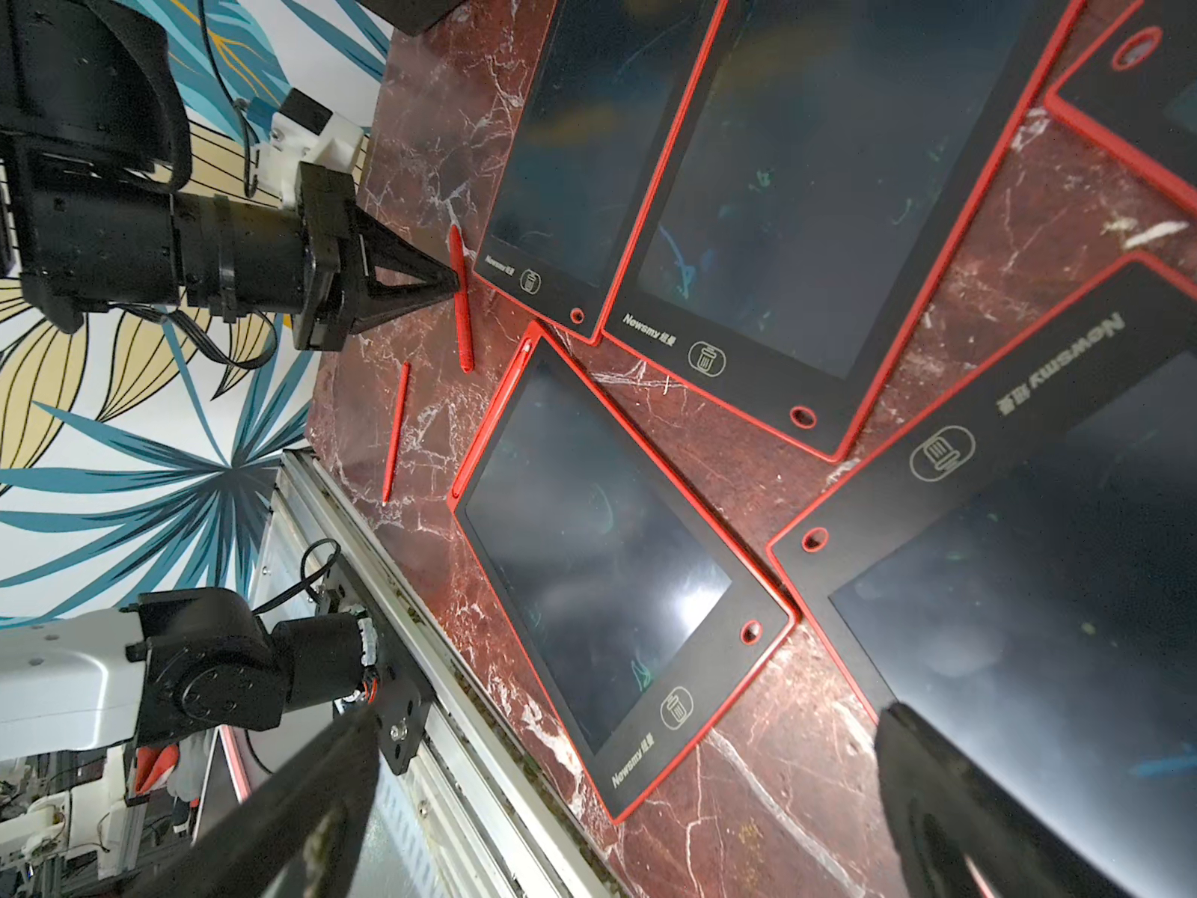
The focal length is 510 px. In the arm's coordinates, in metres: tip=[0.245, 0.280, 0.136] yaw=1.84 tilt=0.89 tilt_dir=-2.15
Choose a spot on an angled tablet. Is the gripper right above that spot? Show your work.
Angled tablet: at (1124, 622)
Going straight down, the gripper lands at: (833, 633)
Offset right in the image ≈ 0.079 m
Offset up in the image ≈ 0.012 m
Image right, in the arm's axes = (cos(yaw), sin(yaw)) = (cos(1.84), sin(1.84)) = (-0.266, 0.964)
Image up, in the arm's axes = (-sin(yaw), cos(yaw)) = (-0.964, -0.266)
Move = offset right × image right + offset up × image up = 0.079 × (-0.266, 0.964) + 0.012 × (-0.964, -0.266) = (-0.033, 0.073) m
Target = tip + move = (0.245, 0.280) + (-0.033, 0.073) = (0.212, 0.353) m
Length of the move = √((-0.033)² + 0.073²) = 0.080 m
Lined up (within 0.02 m)? 0.080 ≥ 0.02, so no
